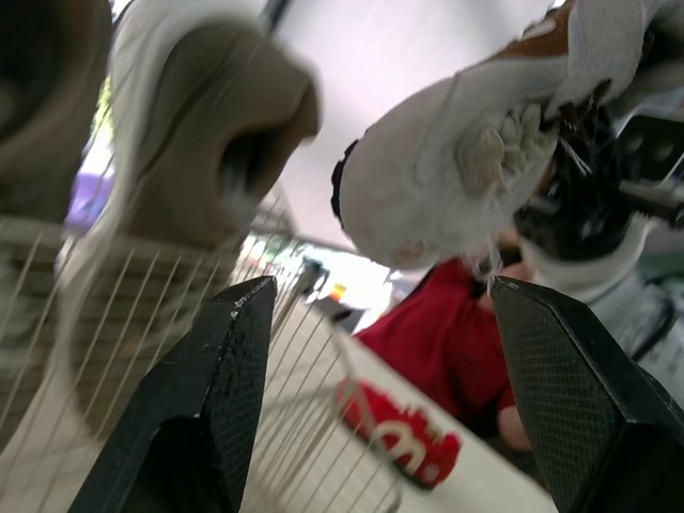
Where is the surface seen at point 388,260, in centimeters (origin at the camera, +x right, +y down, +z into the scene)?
(1.8, 0.2, 17.2)

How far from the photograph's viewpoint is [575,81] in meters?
0.15

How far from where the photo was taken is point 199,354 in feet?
0.21

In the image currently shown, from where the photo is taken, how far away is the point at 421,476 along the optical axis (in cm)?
43.8

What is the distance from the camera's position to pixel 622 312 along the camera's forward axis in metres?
0.27

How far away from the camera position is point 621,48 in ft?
0.50

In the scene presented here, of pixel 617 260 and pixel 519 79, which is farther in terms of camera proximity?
pixel 617 260

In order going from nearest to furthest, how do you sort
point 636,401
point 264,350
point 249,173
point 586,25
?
point 636,401, point 264,350, point 586,25, point 249,173

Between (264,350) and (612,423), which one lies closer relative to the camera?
(612,423)

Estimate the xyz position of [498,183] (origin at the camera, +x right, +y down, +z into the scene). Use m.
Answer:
(0.058, -0.027, 0.158)

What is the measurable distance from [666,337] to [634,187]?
0.13 m

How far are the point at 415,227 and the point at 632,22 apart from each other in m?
0.10

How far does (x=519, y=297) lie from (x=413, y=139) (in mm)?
74

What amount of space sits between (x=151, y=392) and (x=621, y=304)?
0.941ft

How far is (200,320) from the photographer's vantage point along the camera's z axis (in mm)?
73

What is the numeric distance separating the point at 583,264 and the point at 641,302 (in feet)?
0.22

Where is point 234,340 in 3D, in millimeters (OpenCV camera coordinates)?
(-18, 14, 71)

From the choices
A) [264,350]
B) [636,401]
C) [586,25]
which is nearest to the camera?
[636,401]

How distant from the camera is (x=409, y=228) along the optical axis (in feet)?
0.54

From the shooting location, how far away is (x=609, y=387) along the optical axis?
0.198ft

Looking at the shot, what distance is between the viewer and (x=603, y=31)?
0.15 meters

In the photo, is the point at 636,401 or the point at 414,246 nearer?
the point at 636,401
